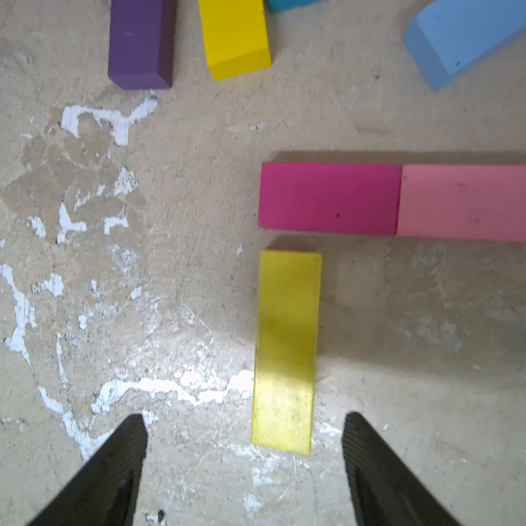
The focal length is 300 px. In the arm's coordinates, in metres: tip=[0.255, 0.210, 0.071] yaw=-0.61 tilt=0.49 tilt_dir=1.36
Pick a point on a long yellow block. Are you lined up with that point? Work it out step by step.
Long yellow block: at (286, 351)
Going straight down, the gripper lands at: (262, 373)
Offset right in the image ≈ 0.012 m
Offset up in the image ≈ 0.011 m
Image right, in the arm's axes = (cos(yaw), sin(yaw)) = (cos(-0.61), sin(-0.61)) = (0.820, -0.573)
Image up, in the arm's axes = (-sin(yaw), cos(yaw)) = (0.573, 0.820)
Move = offset right × image right + offset up × image up = 0.012 × (0.820, -0.573) + 0.011 × (0.573, 0.820) = (0.016, 0.002) m
New position = tip + move = (0.255, 0.210) + (0.016, 0.002) = (0.271, 0.212) m
Length of the move = √(0.016² + 0.002²) = 0.016 m
Lined up (within 0.02 m)? 0.016 < 0.02, so yes
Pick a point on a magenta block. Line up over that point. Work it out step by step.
Magenta block: at (329, 197)
Going straight down, the gripper lands at: (262, 373)
Offset right in the image ≈ 0.030 m
Offset up in the image ≈ 0.077 m
Image right, in the arm's axes = (cos(yaw), sin(yaw)) = (cos(-0.61), sin(-0.61)) = (0.820, -0.573)
Image up, in the arm's axes = (-sin(yaw), cos(yaw)) = (0.573, 0.820)
Move = offset right × image right + offset up × image up = 0.030 × (0.820, -0.573) + 0.077 × (0.573, 0.820) = (0.069, 0.046) m
New position = tip + move = (0.255, 0.210) + (0.069, 0.046) = (0.324, 0.256) m
Length of the move = √(0.069² + 0.046²) = 0.083 m
Lined up before the move (within 0.02 m)? 0.083 ≥ 0.02, so no
